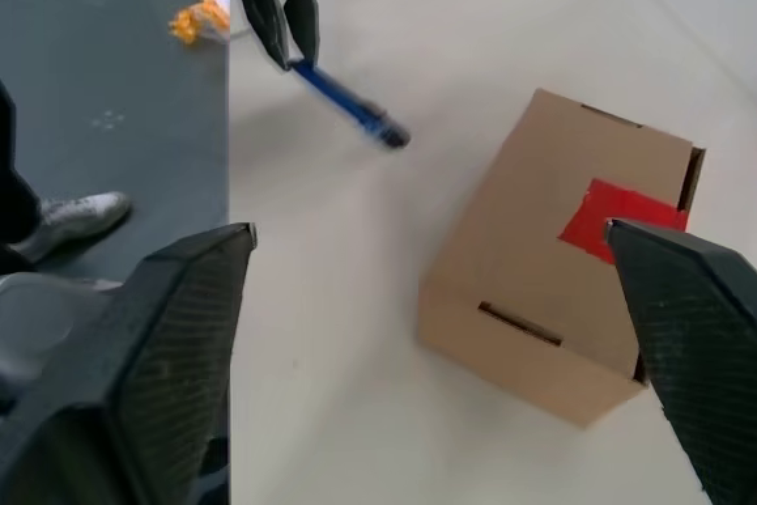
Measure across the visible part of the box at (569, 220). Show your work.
Actual size ≈ 15.8 cm
Edges: (510, 392), (607, 113)
Apparent size = √((607 - 510)² + (392 - 113)²) = 295 px
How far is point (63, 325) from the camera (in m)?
0.390
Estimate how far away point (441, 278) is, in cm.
21.5
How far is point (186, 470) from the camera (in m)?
0.069
